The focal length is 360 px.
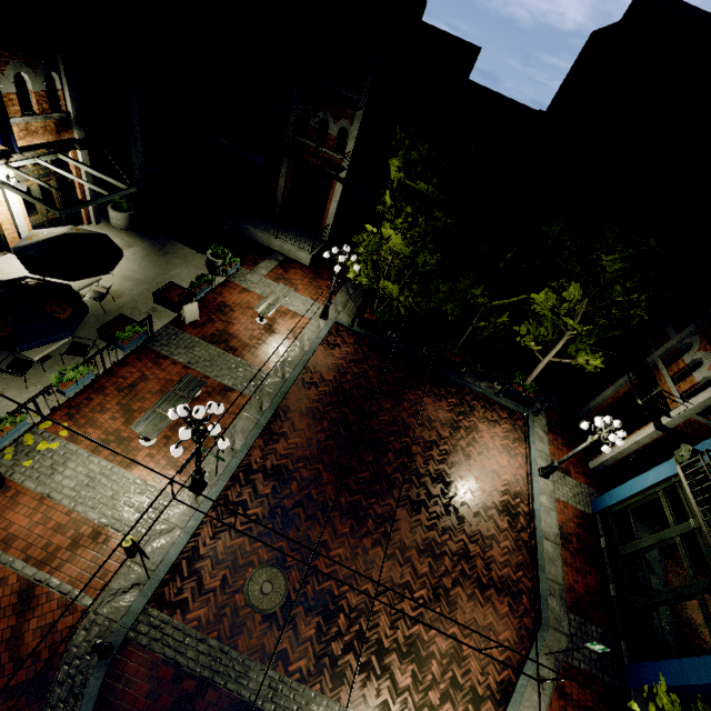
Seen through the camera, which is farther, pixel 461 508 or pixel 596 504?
pixel 596 504

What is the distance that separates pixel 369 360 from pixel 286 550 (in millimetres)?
8070

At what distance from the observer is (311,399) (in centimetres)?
1291

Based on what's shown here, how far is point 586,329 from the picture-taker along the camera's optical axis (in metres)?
12.4

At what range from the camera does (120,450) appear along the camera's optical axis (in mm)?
9609

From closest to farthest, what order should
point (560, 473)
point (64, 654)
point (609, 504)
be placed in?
point (64, 654) < point (609, 504) < point (560, 473)

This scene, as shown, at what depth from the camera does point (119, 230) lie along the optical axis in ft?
51.7

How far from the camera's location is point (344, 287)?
1822 cm

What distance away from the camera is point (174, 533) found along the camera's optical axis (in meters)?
8.68

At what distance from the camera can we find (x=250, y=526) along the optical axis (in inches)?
372

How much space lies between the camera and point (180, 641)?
296 inches

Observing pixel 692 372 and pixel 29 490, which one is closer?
pixel 29 490

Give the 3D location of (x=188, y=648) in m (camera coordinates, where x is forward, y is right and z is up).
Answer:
(7.49, -3.52, -6.17)

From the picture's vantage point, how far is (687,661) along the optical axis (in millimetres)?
8523

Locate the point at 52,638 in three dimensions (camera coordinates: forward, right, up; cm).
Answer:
(692, -589, -551)

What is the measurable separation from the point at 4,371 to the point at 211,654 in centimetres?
876

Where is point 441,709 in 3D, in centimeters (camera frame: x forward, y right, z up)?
(810, 196, -806)

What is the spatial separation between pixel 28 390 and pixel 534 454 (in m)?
17.2

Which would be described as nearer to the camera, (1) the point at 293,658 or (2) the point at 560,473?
(1) the point at 293,658

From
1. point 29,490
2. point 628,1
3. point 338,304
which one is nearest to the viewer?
point 29,490

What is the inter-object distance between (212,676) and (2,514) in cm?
584

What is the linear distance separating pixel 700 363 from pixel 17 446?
21.0m

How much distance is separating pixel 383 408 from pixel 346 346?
11.0 feet
